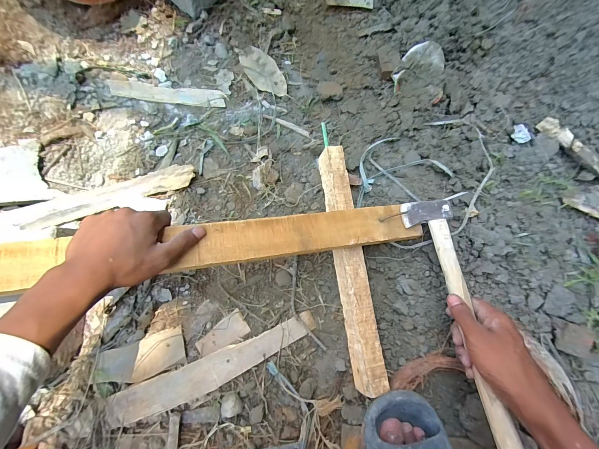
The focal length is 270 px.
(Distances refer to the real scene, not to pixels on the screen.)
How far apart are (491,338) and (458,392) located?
0.540 ft

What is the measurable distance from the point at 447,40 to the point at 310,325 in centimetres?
65.1

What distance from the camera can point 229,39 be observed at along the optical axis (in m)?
0.584

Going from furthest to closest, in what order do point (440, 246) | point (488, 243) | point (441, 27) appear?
1. point (441, 27)
2. point (488, 243)
3. point (440, 246)

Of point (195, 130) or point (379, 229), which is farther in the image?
point (195, 130)

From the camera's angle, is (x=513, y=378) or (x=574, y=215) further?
(x=574, y=215)

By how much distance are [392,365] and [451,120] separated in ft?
1.559

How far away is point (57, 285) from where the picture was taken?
0.258m

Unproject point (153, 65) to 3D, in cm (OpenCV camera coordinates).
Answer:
(-30.2, -33.1, 55.5)

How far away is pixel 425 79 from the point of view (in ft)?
1.858

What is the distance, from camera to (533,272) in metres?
0.456

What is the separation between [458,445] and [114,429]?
1.669 ft

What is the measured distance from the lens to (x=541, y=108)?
55.5 cm

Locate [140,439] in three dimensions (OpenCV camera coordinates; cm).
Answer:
(-23.5, 31.7, 39.8)

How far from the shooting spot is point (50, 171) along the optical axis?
47.1 cm

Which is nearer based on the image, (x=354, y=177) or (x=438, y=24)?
(x=354, y=177)

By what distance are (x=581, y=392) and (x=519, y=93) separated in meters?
0.565

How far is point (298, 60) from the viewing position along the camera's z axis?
1.956 ft

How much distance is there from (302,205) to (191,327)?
28.1 cm

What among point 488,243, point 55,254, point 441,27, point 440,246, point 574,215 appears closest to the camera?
point 55,254

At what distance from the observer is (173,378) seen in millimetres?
416

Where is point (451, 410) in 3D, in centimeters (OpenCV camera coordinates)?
(23.6, 28.9, 41.5)

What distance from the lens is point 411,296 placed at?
0.442 meters
